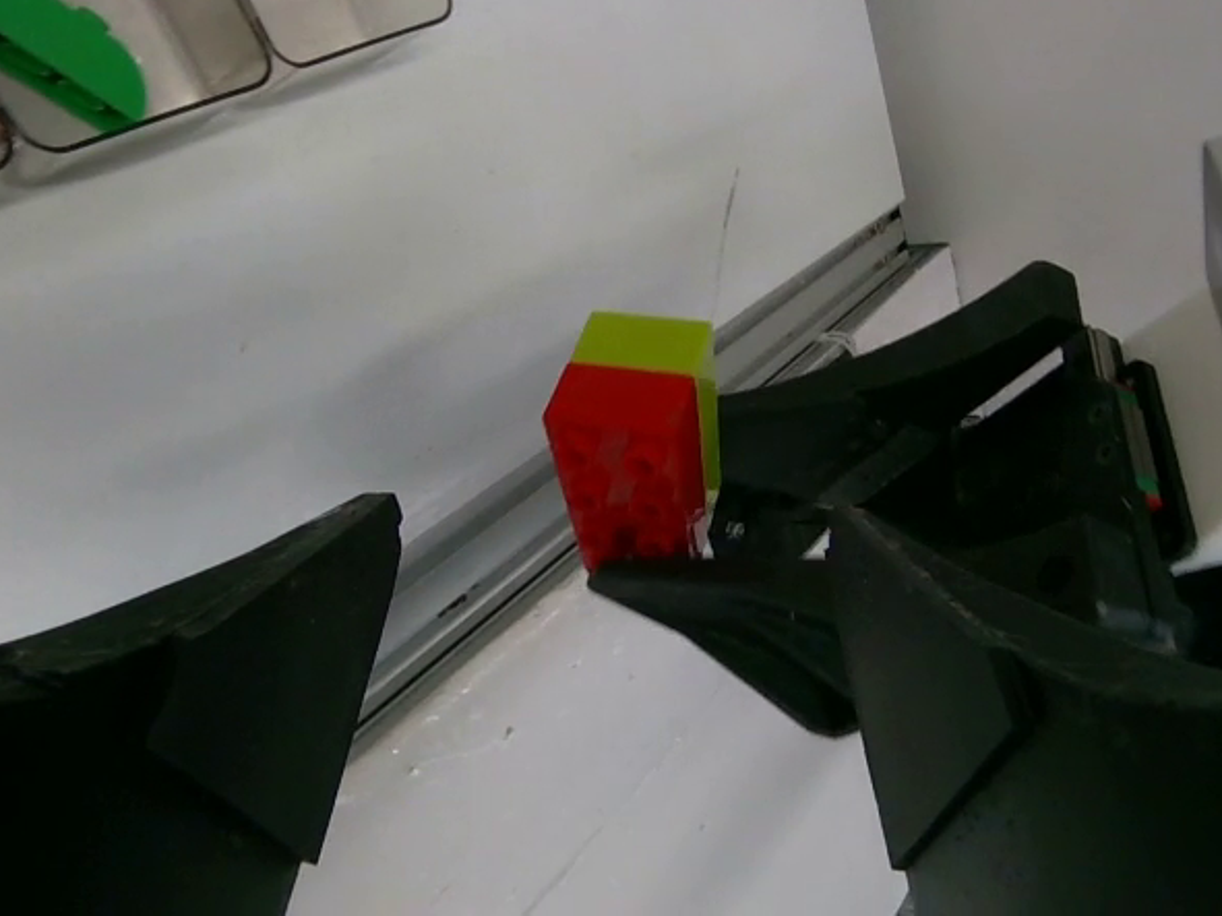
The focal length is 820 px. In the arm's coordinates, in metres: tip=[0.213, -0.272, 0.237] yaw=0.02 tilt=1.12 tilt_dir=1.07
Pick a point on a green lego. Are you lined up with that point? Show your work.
Green lego: pixel (58, 48)
Going straight down, the gripper lands at: (202, 472)
Error right in the picture ≈ -0.054 m
Error up in the picture ≈ 0.129 m
Picture right, in the arm's axes = (cos(yaw), sin(yaw)) = (cos(0.02), sin(0.02)) = (1.000, 0.020)
Picture up, in the arm's axes = (-sin(yaw), cos(yaw)) = (-0.020, 1.000)
Move = error right × picture right + error up × picture up = -0.054 × (1.000, 0.020) + 0.129 × (-0.020, 1.000) = (-0.057, 0.128) m
New position = tip + move = (0.213, -0.272) + (-0.057, 0.128) = (0.156, -0.144) m
Distance to move = √((-0.057)² + 0.128²) = 0.140 m
Lined up (within 0.02 m)? 0.140 ≥ 0.02, so no
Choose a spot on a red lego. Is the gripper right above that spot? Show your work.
Red lego: pixel (621, 424)
Going straight down, the gripper lands at: (202, 472)
Error right in the picture ≈ 0.023 m
Error up in the picture ≈ 0.018 m
Picture right, in the arm's axes = (cos(yaw), sin(yaw)) = (cos(0.02), sin(0.02)) = (1.000, 0.020)
Picture up, in the arm's axes = (-sin(yaw), cos(yaw)) = (-0.020, 1.000)
Move = error right × picture right + error up × picture up = 0.023 × (1.000, 0.020) + 0.018 × (-0.020, 1.000) = (0.023, 0.018) m
New position = tip + move = (0.213, -0.272) + (0.023, 0.018) = (0.236, -0.254) m
Distance to move = √(0.023² + 0.018²) = 0.029 m
Lined up (within 0.02 m)? 0.029 ≥ 0.02, so no
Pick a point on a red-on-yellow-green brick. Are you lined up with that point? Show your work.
Red-on-yellow-green brick: pixel (666, 346)
Going straight down, the gripper lands at: (202, 472)
Error right in the picture ≈ 0.042 m
Error up in the picture ≈ 0.037 m
Picture right, in the arm's axes = (cos(yaw), sin(yaw)) = (cos(0.02), sin(0.02)) = (1.000, 0.020)
Picture up, in the arm's axes = (-sin(yaw), cos(yaw)) = (-0.020, 1.000)
Move = error right × picture right + error up × picture up = 0.042 × (1.000, 0.020) + 0.037 × (-0.020, 1.000) = (0.041, 0.038) m
New position = tip + move = (0.213, -0.272) + (0.041, 0.038) = (0.254, -0.234) m
Distance to move = √(0.041² + 0.038²) = 0.056 m
Lined up (within 0.02 m)? 0.056 ≥ 0.02, so no
